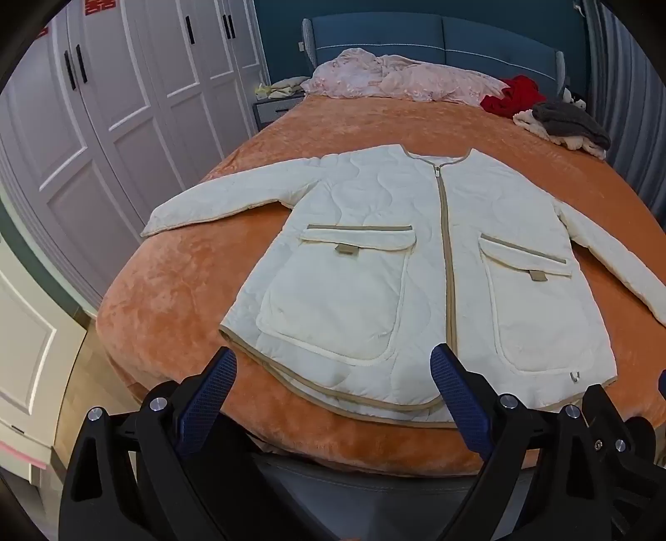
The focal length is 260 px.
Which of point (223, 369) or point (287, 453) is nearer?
point (223, 369)

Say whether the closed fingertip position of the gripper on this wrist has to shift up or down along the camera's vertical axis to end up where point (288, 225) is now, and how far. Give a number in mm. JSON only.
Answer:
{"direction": "up", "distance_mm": 116}

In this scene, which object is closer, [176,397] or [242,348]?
[176,397]

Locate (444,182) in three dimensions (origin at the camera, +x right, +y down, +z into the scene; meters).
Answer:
(0.210, -0.184, 0.434)

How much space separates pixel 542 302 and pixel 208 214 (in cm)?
57.2

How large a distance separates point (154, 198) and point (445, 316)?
1.29 metres

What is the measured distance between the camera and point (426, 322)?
25.0 centimetres

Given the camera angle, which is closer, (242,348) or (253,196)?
(242,348)

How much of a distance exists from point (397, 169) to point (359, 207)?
15.7cm

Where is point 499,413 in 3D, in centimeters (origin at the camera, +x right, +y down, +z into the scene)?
(5.2, 4.3, 6.1)

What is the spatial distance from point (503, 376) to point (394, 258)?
0.621ft

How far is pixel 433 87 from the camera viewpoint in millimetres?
1001

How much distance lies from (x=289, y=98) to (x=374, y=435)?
1955 millimetres

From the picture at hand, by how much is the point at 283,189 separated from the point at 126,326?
0.36m

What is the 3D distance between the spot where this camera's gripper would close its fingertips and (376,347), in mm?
120

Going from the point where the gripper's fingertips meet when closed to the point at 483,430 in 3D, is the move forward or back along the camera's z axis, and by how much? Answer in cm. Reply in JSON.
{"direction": "back", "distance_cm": 7.2}

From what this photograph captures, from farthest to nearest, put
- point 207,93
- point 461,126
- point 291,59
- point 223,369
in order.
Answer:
point 291,59 > point 207,93 > point 461,126 > point 223,369

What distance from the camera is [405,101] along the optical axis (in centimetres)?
102.0

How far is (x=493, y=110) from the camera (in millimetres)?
917

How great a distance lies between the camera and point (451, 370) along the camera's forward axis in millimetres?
87

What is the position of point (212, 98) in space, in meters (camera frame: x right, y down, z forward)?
(-0.755, -1.117, 1.166)

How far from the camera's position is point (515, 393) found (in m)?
0.18

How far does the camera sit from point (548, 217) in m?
0.32

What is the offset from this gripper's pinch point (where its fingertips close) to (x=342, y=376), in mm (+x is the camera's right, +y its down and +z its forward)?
(8, 57, 98)

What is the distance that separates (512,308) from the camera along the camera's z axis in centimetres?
24.4

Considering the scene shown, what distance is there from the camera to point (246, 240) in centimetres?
41.0

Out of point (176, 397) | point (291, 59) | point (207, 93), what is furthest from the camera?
point (291, 59)
